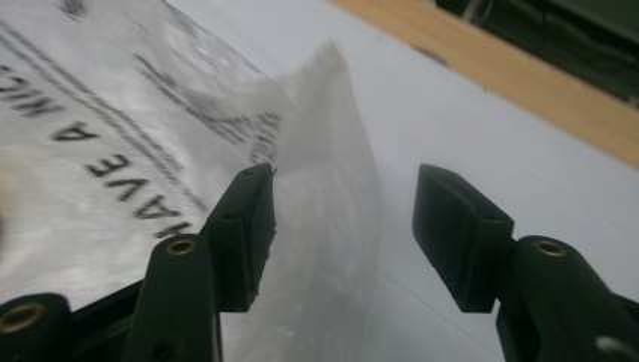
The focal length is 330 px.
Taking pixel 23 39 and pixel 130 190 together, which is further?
pixel 23 39

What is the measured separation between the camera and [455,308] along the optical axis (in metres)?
0.14

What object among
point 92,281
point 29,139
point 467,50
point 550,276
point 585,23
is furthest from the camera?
point 585,23

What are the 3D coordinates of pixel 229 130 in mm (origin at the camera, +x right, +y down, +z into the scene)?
(-46, -26, 170)

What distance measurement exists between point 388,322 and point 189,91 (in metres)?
0.15

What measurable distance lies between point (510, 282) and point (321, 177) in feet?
0.35

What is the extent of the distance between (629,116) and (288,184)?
27.4cm

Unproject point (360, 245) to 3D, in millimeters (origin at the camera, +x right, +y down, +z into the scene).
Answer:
(19, 30, 151)

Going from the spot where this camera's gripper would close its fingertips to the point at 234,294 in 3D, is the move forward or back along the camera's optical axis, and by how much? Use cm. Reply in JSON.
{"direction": "back", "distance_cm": 3.6}

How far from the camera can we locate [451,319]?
0.464 feet

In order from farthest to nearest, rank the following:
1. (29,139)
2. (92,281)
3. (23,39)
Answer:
(23,39) > (29,139) > (92,281)

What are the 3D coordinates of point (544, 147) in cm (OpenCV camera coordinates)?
(14.0, -2.1, 20.1)

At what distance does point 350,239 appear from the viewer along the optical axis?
152 millimetres

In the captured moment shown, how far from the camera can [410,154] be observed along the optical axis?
18.3 centimetres

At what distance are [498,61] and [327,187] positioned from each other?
20.1 centimetres

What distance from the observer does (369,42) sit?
229 millimetres

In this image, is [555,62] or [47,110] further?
[555,62]

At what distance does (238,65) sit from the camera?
19.6cm

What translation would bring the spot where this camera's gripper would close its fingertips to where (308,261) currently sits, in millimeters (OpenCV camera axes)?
(-14, 29, 30)

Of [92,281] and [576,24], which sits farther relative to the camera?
[576,24]

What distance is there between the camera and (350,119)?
0.619 ft

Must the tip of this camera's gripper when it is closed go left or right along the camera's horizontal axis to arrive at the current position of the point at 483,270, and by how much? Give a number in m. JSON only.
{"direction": "right", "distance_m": 0.029}

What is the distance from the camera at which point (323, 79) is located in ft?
0.66

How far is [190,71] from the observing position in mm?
186

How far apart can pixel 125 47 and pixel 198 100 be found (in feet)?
0.18

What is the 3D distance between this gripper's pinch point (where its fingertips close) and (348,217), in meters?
0.05

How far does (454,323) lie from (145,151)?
0.16 metres
